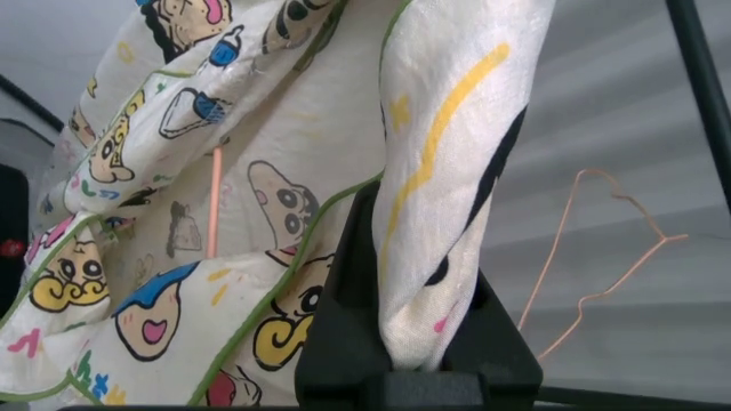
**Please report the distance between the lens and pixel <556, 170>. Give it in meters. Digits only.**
1.061

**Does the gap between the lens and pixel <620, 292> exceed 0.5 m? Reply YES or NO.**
YES

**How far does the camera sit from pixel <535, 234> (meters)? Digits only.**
1.082

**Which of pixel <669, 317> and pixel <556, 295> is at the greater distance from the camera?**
pixel <556, 295>

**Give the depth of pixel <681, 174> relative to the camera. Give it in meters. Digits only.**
0.864

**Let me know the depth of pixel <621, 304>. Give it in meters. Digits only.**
0.927

